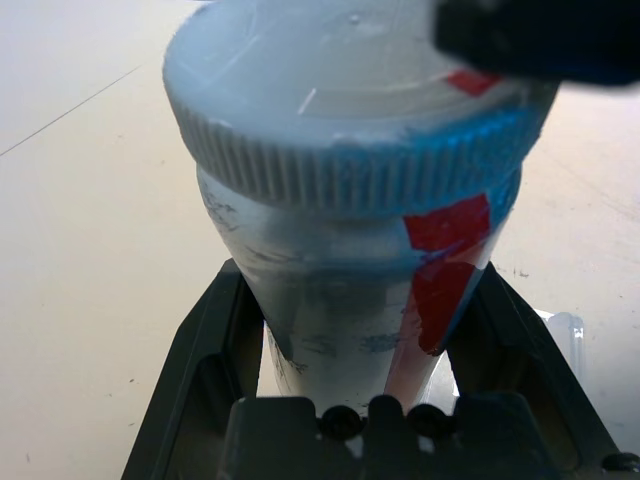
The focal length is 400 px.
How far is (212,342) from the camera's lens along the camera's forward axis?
0.267 feet

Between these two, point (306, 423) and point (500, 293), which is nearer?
point (306, 423)

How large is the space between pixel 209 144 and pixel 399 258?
0.04 meters

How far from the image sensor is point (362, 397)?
0.338ft

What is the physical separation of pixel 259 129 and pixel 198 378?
5.0 cm

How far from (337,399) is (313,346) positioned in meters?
0.03

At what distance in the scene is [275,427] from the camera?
6.0 centimetres

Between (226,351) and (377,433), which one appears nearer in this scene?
(377,433)

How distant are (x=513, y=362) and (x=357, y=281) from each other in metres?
0.04

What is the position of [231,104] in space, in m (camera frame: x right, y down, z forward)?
(-0.013, -0.020, 0.057)

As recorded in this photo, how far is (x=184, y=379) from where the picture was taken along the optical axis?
7.4 centimetres

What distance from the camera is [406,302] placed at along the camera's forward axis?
0.07m

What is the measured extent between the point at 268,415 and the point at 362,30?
2.47 inches

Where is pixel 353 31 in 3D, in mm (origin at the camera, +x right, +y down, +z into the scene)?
(5, -34, 63)

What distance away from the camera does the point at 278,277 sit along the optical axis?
73mm

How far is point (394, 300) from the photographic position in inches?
2.86

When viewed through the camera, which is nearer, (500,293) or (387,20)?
(387,20)

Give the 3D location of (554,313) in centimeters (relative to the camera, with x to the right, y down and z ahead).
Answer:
(13.4, 4.1, 22.5)

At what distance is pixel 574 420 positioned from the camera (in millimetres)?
65

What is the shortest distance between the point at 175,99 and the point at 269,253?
0.03 m

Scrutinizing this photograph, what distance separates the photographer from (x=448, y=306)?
0.266 feet
